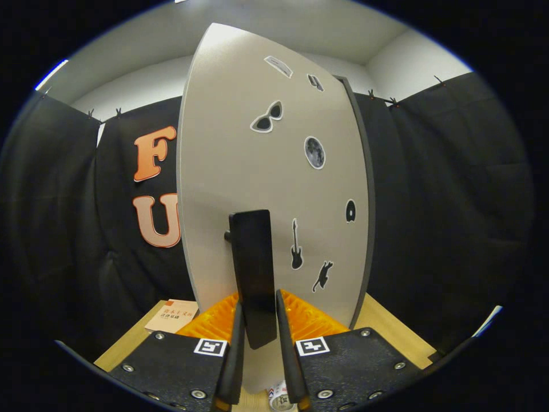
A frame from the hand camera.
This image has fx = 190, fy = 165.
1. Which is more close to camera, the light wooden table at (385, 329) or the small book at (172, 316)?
the light wooden table
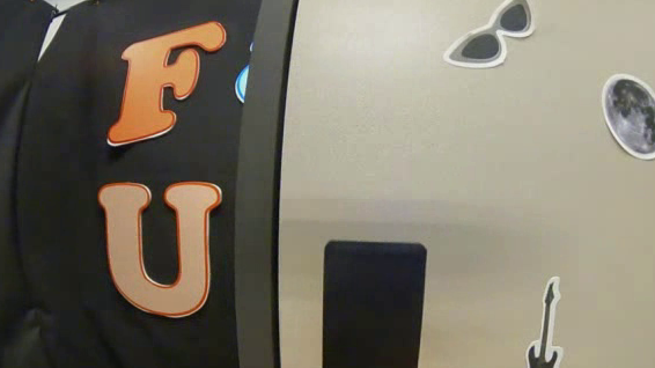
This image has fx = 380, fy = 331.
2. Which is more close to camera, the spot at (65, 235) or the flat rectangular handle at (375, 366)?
the flat rectangular handle at (375, 366)
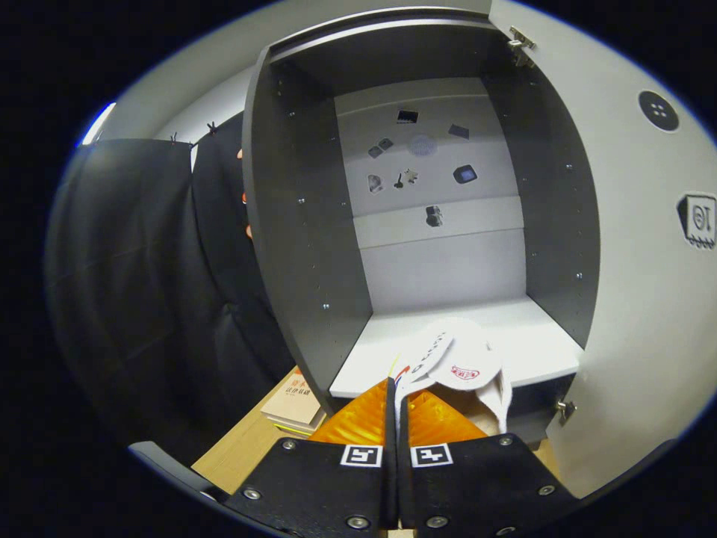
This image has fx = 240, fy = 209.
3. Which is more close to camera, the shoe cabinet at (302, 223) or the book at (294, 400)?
the shoe cabinet
